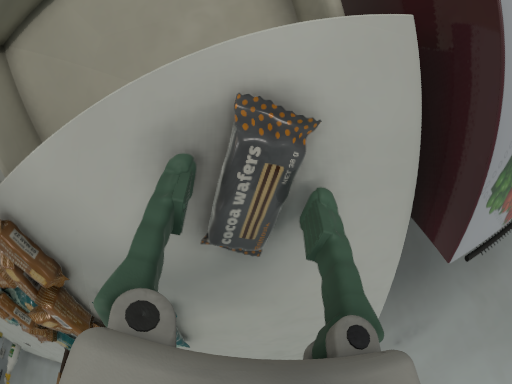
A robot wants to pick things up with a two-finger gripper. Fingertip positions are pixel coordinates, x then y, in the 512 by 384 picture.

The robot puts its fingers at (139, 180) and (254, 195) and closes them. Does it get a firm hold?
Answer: No

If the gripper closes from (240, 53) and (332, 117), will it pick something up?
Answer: No

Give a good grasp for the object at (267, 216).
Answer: [[203, 161], [296, 185]]

